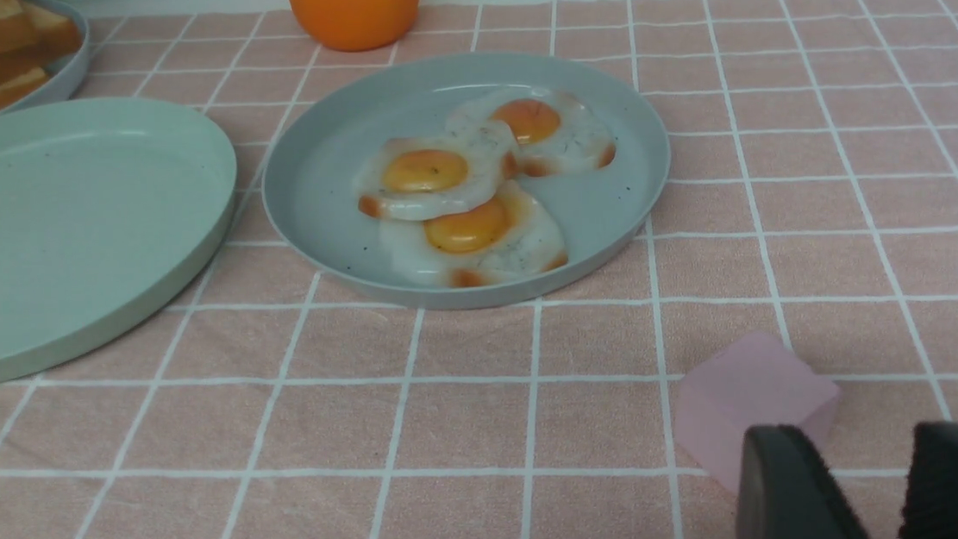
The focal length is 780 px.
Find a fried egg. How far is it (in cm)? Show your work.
Location: (494, 244)
Edges: (392, 268), (552, 218)
Span in pixels = √((552 − 392)² + (268 − 218)²) = 168 px
True span ≈ 7.2 cm
Distance = focal length × true span / span in pixels = 780 × 7.2 / 168 = 33.4 cm
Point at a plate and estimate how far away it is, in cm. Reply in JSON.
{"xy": [398, 102], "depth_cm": 41.7}
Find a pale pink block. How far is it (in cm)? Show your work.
Location: (754, 386)
Edges: (701, 466), (802, 362)
Span in pixels = √((802 − 701)² + (466 − 362)²) = 145 px
True span ≈ 4.6 cm
Distance = focal length × true span / span in pixels = 780 × 4.6 / 145 = 24.7 cm
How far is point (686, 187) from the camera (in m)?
0.37
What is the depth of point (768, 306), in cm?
31.0
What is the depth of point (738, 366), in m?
0.24
